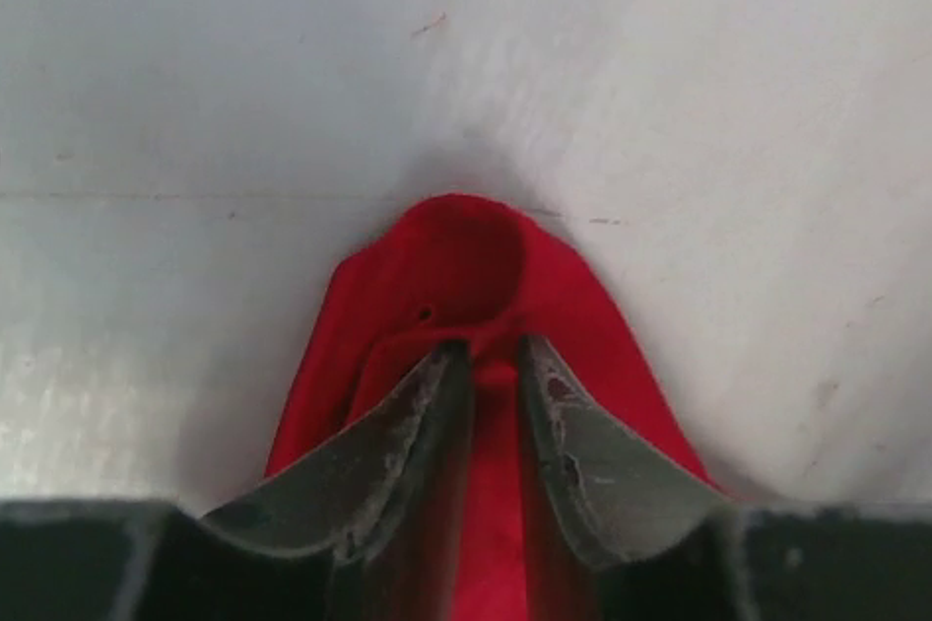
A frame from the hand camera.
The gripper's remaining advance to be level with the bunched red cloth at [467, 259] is 0.007 meters.
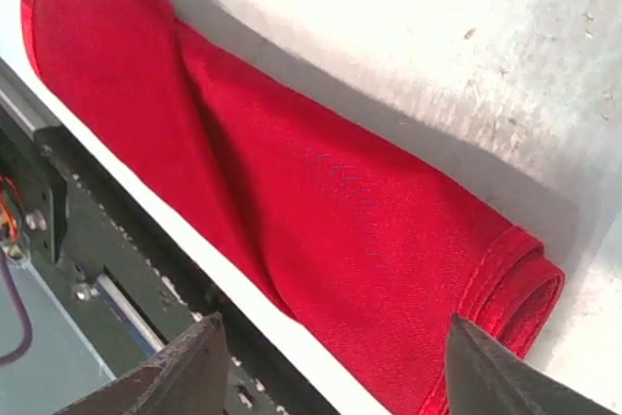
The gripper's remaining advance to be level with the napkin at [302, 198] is 0.065 meters.
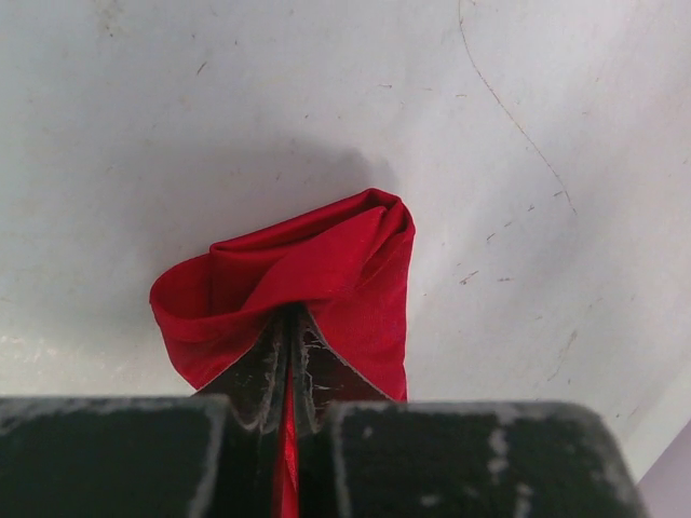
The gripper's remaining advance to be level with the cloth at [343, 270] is 0.009 meters.
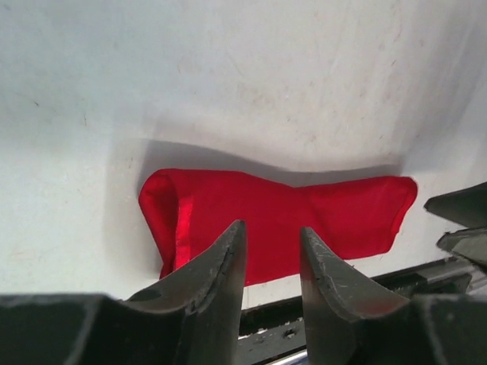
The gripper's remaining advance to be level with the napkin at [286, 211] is 0.060 meters.
